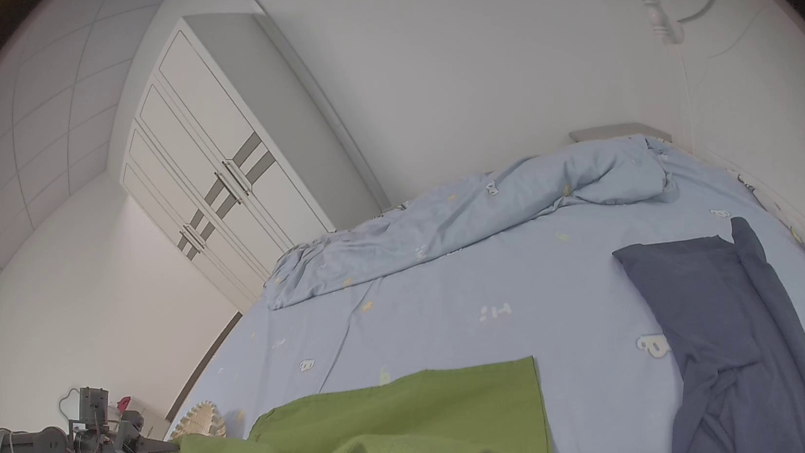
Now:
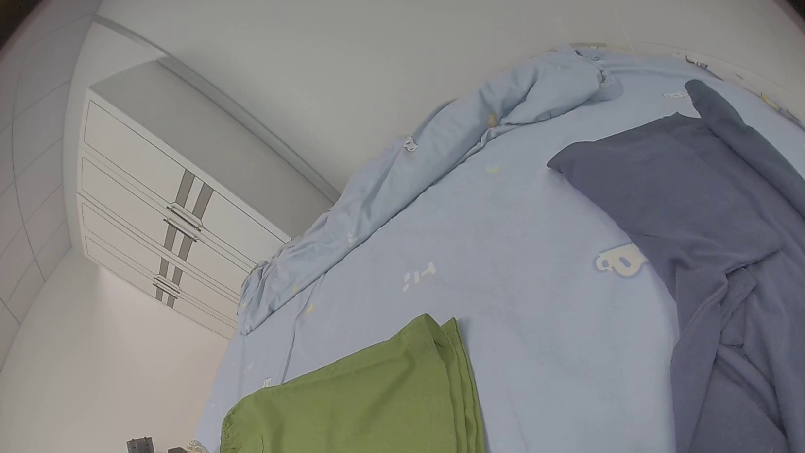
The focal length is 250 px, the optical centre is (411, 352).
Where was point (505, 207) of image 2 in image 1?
[573, 277]
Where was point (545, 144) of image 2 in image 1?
[610, 230]
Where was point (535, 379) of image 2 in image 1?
[589, 412]
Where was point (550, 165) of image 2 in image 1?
[614, 254]
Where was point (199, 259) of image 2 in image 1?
[236, 221]
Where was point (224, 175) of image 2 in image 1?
[287, 148]
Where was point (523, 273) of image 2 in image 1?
[585, 336]
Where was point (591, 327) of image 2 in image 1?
[628, 385]
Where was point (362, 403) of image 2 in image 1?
[444, 405]
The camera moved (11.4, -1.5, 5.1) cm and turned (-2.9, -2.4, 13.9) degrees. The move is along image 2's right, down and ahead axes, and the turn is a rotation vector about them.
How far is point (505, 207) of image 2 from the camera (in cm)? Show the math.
In image 1: (573, 277)
Lens distortion: too large to triangulate
Depth ≈ 27.0 cm
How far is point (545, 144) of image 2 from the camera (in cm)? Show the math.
In image 1: (610, 230)
Lens distortion: too large to triangulate
Depth ≈ 28.1 cm
